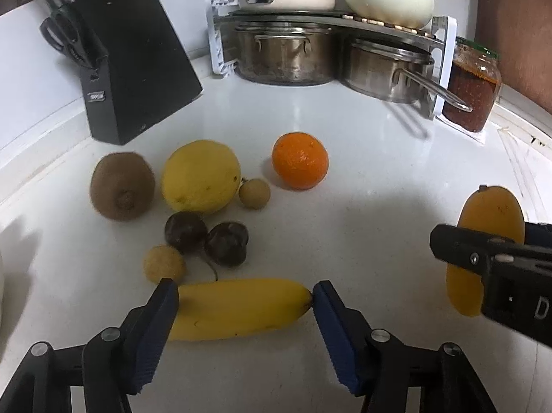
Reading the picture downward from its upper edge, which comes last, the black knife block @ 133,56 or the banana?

the banana

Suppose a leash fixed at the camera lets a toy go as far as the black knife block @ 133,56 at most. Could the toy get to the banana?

yes

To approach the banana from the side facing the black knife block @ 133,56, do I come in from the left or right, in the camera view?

left

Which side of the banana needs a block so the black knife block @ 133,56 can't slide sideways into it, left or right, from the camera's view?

left

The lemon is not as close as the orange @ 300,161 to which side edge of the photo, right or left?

right

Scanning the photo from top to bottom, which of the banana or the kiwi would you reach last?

the banana

